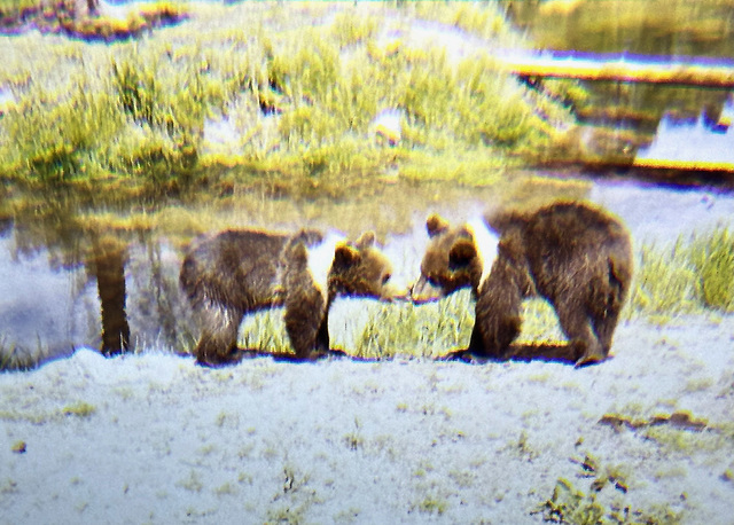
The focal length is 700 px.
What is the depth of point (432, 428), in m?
3.851
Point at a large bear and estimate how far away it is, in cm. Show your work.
Location: (535, 268)
Edge pixels: (422, 266), (631, 280)
Size in the image = √((631 - 422)² + (280 - 266)²) = 209 px
Real size ≈ 112.0 cm
Distance = focal length × real size / size in the image = 700 × 112.0 / 209 = 375.1 cm
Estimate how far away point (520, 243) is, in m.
3.733
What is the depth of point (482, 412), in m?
3.851
